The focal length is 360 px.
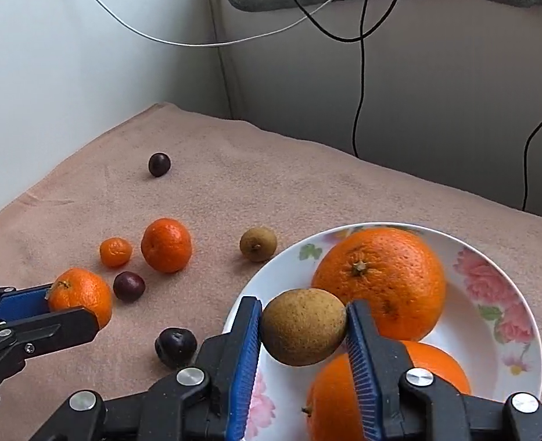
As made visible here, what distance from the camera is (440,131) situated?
398mm

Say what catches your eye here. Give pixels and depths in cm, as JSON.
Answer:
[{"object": "plate", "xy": [501, 375], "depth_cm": 15.2}, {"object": "brown kiwi", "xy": [304, 326], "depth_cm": 10.5}]

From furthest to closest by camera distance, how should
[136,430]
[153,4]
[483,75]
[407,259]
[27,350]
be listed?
1. [153,4]
2. [483,75]
3. [407,259]
4. [27,350]
5. [136,430]

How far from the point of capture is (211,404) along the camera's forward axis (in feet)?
0.242

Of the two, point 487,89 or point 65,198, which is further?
point 65,198

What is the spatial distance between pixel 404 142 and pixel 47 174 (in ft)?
1.546

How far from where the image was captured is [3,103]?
31.5 cm

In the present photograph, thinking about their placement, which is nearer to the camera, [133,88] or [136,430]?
[136,430]

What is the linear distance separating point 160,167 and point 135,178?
0.036 m

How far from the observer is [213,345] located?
0.316 ft

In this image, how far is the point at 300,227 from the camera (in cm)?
28.4

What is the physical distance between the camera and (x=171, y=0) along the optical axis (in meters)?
0.445

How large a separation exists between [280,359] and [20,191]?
42.3 cm

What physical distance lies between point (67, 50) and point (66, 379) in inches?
14.61

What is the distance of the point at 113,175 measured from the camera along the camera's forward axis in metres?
0.386

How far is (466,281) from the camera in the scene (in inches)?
7.78

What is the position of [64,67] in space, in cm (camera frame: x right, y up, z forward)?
(-26.2, 18.9, 36.4)

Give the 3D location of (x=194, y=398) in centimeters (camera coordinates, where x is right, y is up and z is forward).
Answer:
(-1.8, -4.1, 7.4)
